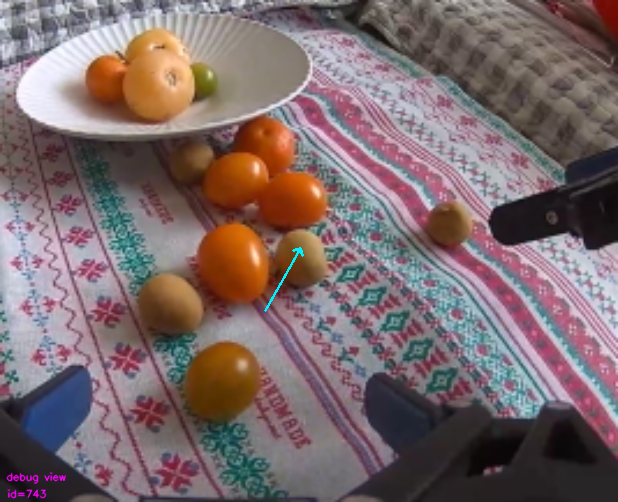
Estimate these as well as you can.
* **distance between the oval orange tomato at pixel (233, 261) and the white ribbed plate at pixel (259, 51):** 0.22 m
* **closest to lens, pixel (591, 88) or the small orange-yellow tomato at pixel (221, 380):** the small orange-yellow tomato at pixel (221, 380)
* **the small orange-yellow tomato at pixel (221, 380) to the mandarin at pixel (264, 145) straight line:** 0.15 m
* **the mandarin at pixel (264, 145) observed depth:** 0.26 m
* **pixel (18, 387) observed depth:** 0.16 m
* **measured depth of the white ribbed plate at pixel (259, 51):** 0.35 m
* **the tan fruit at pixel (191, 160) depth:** 0.26 m
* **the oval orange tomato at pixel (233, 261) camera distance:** 0.20 m
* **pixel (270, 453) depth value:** 0.16 m
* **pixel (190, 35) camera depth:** 0.36 m
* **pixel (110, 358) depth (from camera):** 0.18 m
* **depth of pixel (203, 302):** 0.21 m
